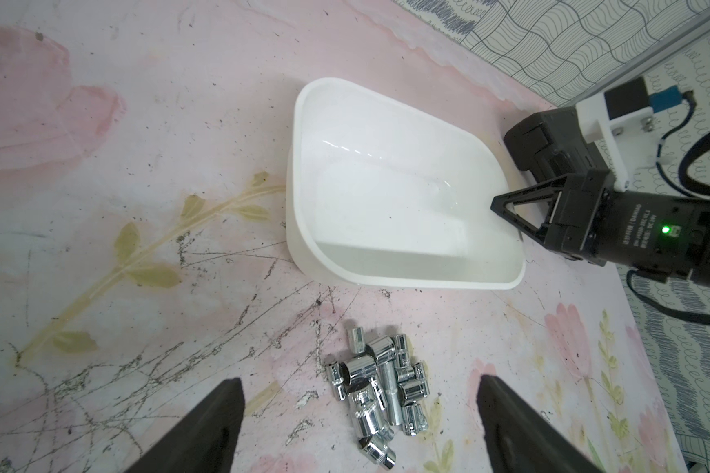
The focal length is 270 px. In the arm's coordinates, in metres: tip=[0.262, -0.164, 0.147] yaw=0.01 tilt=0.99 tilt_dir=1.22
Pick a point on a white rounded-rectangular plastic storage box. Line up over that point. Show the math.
White rounded-rectangular plastic storage box: at (394, 180)
Where the gripper would land: (277, 384)
Gap right in the image ≈ 0.103 m
Gap up in the image ≈ 0.189 m
Image right, in the arm's axes = (cos(yaw), sin(yaw)) = (cos(0.01), sin(0.01)) = (1.000, 0.010)
Image up, in the arm's axes = (-sin(yaw), cos(yaw)) = (-0.010, 1.000)
Move = gap right × image right + gap up × image up = 0.103 × (1.000, 0.010) + 0.189 × (-0.010, 1.000) = (0.101, 0.190) m
Target = tip + move = (0.262, -0.164) + (0.101, 0.190) = (0.363, 0.026) m
Distance to move = √(0.101² + 0.190²) = 0.215 m
Lined up to begin with (within 0.02 m)? 0.215 ≥ 0.02, so no
